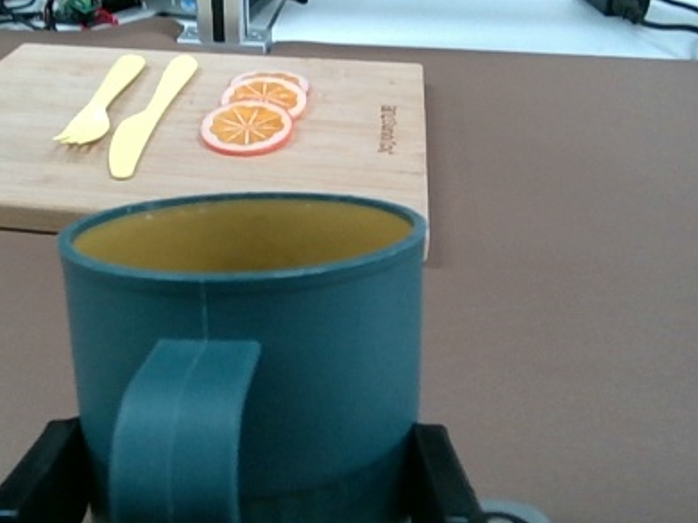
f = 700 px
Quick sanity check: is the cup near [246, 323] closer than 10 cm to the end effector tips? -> yes
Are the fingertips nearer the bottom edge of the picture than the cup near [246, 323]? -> yes
